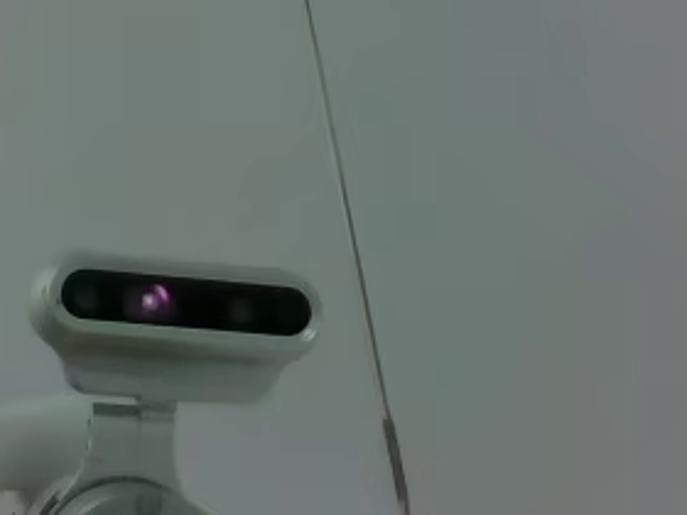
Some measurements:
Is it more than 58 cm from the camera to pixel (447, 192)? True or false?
True.
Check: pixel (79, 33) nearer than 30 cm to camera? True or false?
False.
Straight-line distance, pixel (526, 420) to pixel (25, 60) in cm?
31.1
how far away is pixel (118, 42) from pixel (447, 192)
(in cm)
18.3
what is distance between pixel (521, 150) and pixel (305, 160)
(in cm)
10.9
